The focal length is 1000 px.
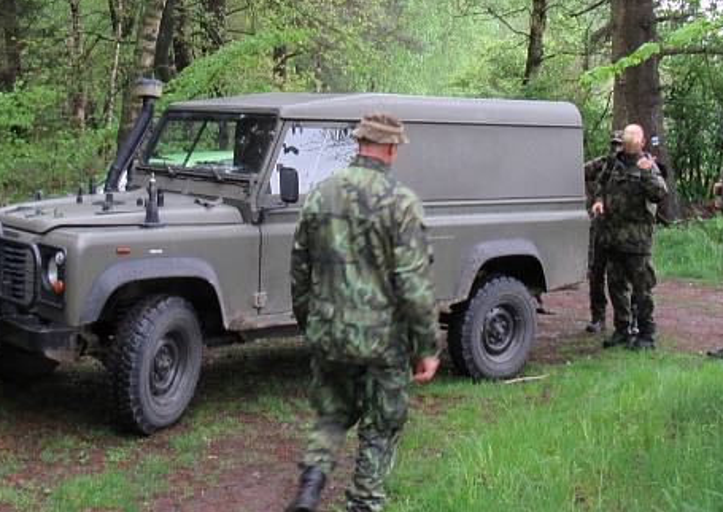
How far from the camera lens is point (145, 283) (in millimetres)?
5953

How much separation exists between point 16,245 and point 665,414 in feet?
12.6

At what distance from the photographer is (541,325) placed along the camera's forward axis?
32.3 feet

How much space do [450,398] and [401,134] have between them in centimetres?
307

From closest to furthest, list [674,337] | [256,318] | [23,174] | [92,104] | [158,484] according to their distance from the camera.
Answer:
[158,484]
[256,318]
[674,337]
[23,174]
[92,104]

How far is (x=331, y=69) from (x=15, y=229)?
1411 centimetres

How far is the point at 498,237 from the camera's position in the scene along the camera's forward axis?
757 centimetres

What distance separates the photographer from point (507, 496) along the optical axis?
4.53 meters

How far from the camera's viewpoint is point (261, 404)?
22.2 ft

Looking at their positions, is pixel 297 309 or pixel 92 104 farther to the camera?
pixel 92 104

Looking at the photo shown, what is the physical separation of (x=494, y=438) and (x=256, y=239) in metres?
1.98

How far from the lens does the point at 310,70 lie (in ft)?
59.7

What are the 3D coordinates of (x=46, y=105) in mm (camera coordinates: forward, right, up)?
(15243, -4838, 2307)

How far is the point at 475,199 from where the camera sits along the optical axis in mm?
7484

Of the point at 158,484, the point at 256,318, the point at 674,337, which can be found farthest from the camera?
the point at 674,337

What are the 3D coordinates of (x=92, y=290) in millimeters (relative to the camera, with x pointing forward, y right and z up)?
(5510, -1499, -191)

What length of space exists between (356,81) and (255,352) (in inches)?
491

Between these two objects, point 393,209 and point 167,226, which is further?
point 167,226

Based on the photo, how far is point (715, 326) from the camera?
975 cm

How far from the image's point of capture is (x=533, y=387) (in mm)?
7334

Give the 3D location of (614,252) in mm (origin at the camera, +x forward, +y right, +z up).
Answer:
(8506, 2123, 30)

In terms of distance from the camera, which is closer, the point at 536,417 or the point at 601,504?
the point at 601,504

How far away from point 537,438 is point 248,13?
14041mm
